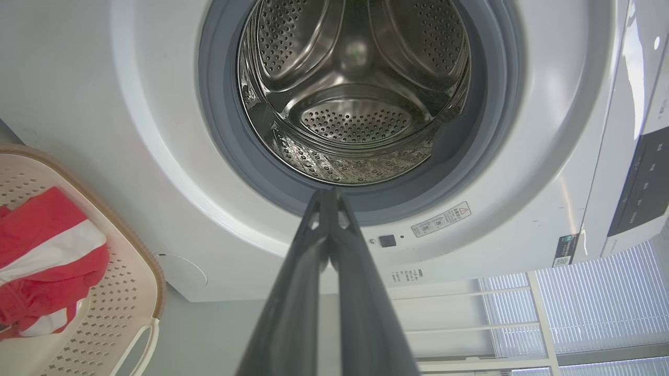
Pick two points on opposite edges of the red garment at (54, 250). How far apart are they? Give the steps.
Physical span ≈ 14.9 cm
Endpoints: (54, 187), (54, 313)
Span in the image = 313 - 187 = 126 px
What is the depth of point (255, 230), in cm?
41.4
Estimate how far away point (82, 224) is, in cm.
31.5
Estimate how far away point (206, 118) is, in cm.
31.4
